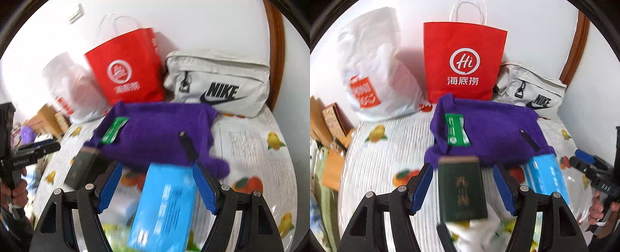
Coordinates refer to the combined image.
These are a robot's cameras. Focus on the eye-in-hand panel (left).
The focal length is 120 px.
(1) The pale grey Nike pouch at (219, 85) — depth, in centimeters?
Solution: ~27.1 cm
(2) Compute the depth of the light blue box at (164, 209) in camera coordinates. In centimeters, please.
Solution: ~14.9 cm
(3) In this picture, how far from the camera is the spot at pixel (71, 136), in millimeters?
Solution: ~444 mm
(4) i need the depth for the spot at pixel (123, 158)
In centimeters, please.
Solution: ~25.8 cm
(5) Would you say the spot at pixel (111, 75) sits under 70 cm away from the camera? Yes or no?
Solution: yes
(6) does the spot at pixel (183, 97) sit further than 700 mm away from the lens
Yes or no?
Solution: no
